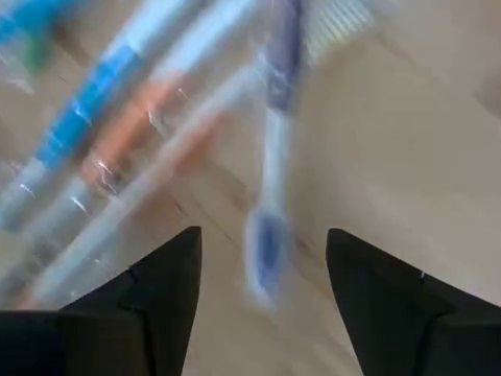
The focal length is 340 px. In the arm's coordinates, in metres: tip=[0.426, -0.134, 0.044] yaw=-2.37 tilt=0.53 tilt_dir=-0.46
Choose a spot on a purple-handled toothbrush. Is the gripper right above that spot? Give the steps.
Purple-handled toothbrush: at (270, 179)
Going straight down, the gripper lands at: (275, 248)
Offset right in the picture ≈ 0.000 m
Offset up in the picture ≈ 0.028 m
Picture right, in the arm's axes = (cos(yaw), sin(yaw)) = (cos(-2.37), sin(-2.37)) = (-0.717, -0.697)
Picture up, in the arm's axes = (-sin(yaw), cos(yaw)) = (0.697, -0.717)
Move = offset right × picture right + offset up × picture up = 0.000 × (-0.717, -0.697) + 0.028 × (0.697, -0.717) = (0.020, -0.020) m
Target = tip + move = (0.426, -0.134) + (0.020, -0.020) = (0.446, -0.154) m
Length of the move = √(0.020² + (-0.020)²) = 0.028 m
Lined up (within 0.02 m)? 0.028 ≥ 0.02, so no
